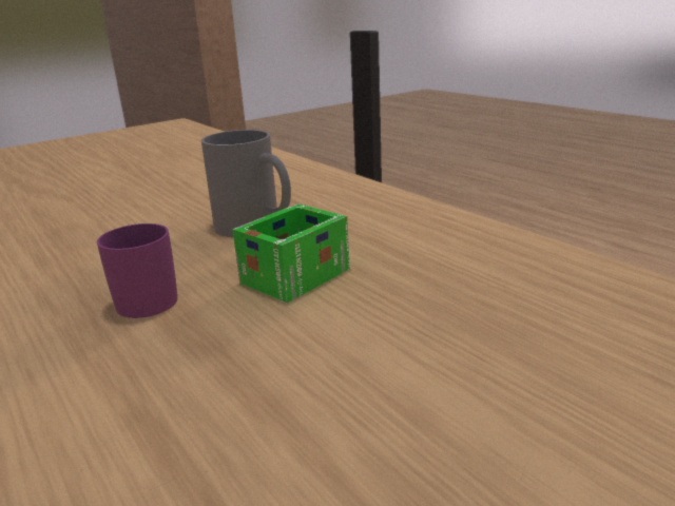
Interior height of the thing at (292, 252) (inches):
2
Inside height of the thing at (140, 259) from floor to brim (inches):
2
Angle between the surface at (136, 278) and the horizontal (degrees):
88
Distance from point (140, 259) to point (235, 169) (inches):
7
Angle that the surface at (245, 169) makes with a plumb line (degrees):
0
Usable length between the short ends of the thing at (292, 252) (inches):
3
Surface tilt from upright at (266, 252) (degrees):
0
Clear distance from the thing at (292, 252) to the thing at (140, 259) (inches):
2
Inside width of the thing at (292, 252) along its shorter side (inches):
2
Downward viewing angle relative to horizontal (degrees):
24
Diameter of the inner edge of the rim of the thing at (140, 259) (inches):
2
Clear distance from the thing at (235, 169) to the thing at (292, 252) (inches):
2
